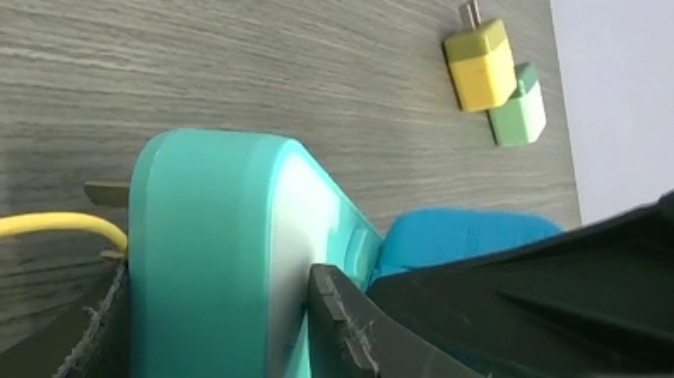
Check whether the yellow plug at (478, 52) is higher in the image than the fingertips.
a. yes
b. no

a.

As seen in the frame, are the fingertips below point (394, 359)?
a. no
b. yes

a.

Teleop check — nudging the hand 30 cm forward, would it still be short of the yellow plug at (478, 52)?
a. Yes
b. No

b.

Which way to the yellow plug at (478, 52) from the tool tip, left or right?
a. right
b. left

a.

